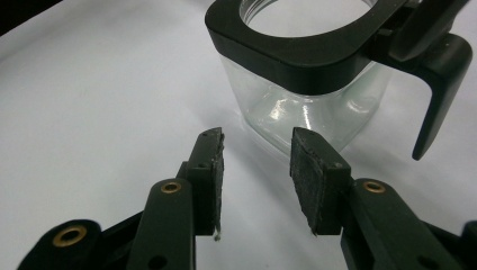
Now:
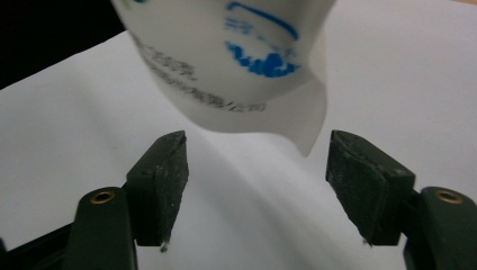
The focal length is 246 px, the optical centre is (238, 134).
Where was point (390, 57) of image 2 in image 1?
out of view
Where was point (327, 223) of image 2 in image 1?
[214, 60]
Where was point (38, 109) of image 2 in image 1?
[50, 30]
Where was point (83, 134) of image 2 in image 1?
[79, 39]
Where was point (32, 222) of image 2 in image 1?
[49, 83]
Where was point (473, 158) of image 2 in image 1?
[312, 18]
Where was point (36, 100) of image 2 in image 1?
[48, 25]
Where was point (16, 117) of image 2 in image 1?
[36, 36]
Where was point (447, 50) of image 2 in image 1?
out of view
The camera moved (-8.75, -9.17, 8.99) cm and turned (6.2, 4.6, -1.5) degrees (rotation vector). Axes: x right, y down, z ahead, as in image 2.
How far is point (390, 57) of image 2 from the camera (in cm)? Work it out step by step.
Same point in image 1: out of view, so can't triangulate
Depth by eye: about 21.1 cm
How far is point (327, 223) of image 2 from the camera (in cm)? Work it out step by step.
Same point in image 1: (214, 60)
Lens distortion: small
Without the rotation = (214, 60) rotated by (-6.2, -4.6, 1.5) degrees = (196, 87)
Disparity in y = 87 - 223 = -136 px
Pixels from centre = 87 - 134 = -47 px
Depth = (focal length * move down - pixels from centre * move ahead) / disparity = (246 * (-9.17) - (-47) * 8.99) / (-136) = (-2255.82 - (-422.53)) / (-136) = -1833.29 / (-136) = 13.5 cm
